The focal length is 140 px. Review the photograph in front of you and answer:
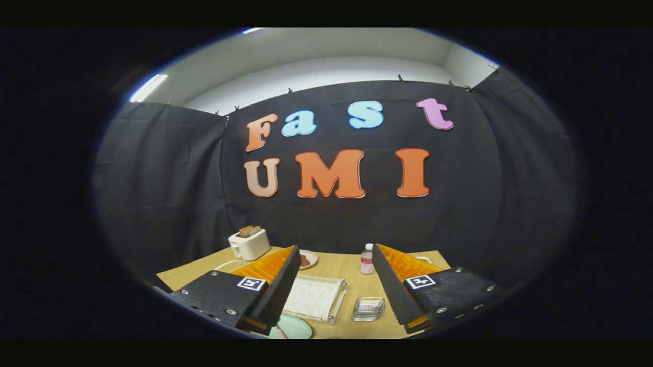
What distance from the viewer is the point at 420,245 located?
61.3 cm

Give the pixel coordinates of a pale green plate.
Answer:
(295, 327)

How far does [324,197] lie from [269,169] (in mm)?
391

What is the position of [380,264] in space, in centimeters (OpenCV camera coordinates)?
(5.5, 6.8, 11.3)

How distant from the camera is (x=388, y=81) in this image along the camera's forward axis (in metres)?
0.573

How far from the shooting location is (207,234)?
2.633 ft

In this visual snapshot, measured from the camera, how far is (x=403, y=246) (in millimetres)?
642

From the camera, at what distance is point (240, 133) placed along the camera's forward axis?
90.0cm

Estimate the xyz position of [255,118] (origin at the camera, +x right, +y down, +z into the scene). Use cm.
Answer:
(-46.4, -52.1, 84.5)

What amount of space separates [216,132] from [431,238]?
5.476 feet

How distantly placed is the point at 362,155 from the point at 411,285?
2.190ft

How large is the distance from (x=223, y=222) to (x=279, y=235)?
0.506 metres

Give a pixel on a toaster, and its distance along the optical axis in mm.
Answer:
(248, 243), 621 mm

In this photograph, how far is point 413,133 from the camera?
0.575 meters

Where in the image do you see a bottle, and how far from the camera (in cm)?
(366,259), 47.7 cm

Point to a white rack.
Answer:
(314, 297)

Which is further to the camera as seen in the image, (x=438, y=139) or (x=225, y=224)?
(x=225, y=224)

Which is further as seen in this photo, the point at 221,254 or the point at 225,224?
the point at 225,224

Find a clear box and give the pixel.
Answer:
[368,309]

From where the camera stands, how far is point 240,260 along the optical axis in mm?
614

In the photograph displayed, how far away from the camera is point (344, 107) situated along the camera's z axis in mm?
666
